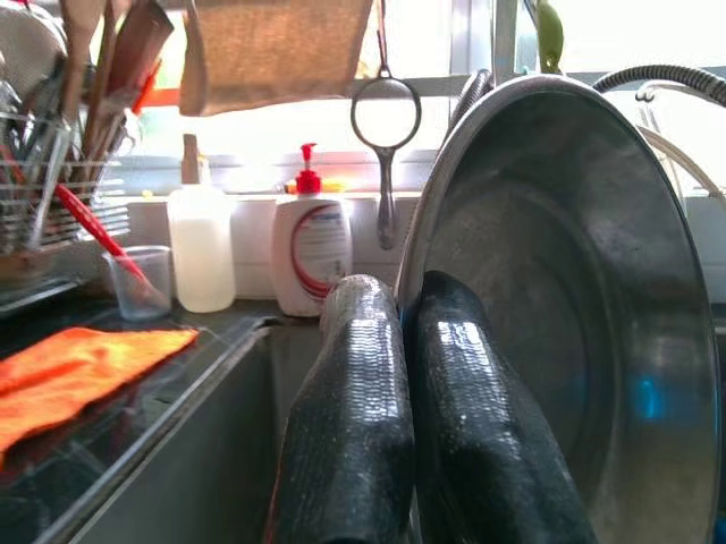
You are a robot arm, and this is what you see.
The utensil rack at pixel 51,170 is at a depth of 41 centimeters.
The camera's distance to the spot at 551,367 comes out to 18 centimeters.
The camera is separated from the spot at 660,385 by 19 centimeters.
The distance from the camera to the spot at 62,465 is 26 centimeters.
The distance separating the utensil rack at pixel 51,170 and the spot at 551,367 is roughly 45 centimeters.
